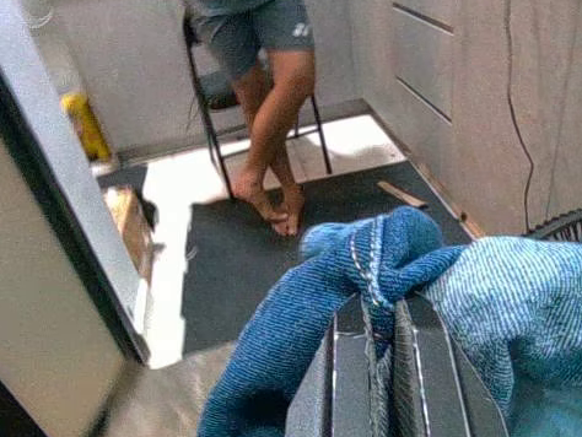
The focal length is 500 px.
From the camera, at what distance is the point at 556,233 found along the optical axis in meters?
0.498

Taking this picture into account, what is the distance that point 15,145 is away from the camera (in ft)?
3.019

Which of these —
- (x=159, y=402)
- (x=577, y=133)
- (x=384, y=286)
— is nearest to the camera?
(x=384, y=286)

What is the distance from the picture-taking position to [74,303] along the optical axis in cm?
101.5

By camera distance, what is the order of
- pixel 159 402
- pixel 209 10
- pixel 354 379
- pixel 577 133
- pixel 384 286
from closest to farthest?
pixel 354 379 < pixel 384 286 < pixel 577 133 < pixel 159 402 < pixel 209 10

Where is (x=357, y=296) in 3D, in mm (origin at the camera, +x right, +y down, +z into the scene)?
(14, 16, 99)

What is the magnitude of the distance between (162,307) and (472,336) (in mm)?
1351

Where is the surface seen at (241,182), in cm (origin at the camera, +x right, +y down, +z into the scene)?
(-15.1, -11.0, 156.1)

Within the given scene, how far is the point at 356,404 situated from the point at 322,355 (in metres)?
0.013

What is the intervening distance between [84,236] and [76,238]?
2.1 cm

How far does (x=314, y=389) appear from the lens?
0.077 m

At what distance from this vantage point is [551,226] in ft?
1.645

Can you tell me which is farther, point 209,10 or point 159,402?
point 209,10

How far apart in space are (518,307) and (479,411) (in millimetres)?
28

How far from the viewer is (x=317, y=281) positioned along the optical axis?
0.356 feet

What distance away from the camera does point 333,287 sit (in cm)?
10.6

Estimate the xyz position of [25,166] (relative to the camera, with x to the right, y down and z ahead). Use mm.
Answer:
(-479, -93, 935)

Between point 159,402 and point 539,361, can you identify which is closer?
point 539,361

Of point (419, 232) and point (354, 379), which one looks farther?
point (419, 232)

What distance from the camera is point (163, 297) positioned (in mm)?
1404

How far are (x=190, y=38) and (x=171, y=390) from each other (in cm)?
104.7

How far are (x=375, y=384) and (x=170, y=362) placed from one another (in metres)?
1.204

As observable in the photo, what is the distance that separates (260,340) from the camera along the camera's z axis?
10.8cm
